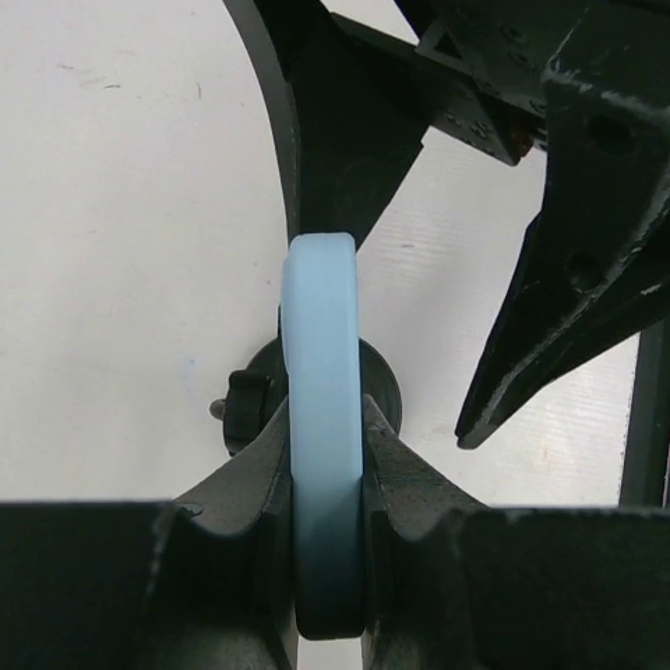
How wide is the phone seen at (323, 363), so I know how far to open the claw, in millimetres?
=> Maybe 12 mm.
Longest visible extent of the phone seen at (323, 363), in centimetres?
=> It measures roughly 6.8 cm.
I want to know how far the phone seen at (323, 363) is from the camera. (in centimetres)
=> Estimated at 9.0 cm.
